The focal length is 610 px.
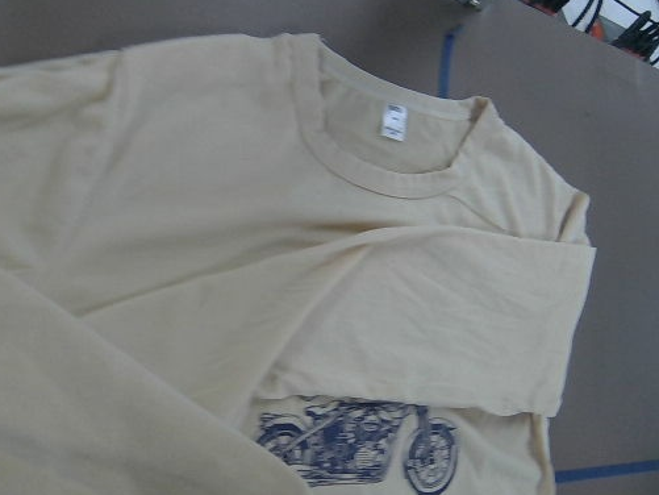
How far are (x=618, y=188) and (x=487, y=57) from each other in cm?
19.9

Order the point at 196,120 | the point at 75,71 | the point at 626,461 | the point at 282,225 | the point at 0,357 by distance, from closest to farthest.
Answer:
the point at 0,357 → the point at 75,71 → the point at 196,120 → the point at 282,225 → the point at 626,461

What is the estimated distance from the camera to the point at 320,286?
392mm

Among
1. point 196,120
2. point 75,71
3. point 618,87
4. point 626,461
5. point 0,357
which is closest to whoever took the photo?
point 0,357

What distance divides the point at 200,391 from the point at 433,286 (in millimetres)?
192

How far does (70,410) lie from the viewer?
0.731ft

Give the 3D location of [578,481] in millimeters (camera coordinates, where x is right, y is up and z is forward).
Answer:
(210, -198, 519)

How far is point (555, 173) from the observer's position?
0.545 metres

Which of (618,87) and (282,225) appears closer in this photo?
(282,225)

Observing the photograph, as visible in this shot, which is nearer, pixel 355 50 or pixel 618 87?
pixel 355 50

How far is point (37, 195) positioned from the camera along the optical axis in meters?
0.306

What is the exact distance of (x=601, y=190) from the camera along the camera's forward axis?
58.4 cm

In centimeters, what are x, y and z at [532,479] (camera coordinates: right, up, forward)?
(15.6, -17.9, 47.1)

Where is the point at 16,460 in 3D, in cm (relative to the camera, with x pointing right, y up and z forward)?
(-11.6, -7.9, 21.9)

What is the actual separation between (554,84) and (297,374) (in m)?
0.366

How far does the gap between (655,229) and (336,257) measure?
39.6 cm

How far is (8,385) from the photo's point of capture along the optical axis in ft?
0.724

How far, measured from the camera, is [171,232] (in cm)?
34.4

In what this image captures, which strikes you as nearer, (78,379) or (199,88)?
(78,379)

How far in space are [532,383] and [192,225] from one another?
28.5cm

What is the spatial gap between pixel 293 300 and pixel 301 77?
14.8 centimetres

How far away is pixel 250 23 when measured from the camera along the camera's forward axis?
1.277 feet

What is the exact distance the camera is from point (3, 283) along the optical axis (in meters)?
0.230
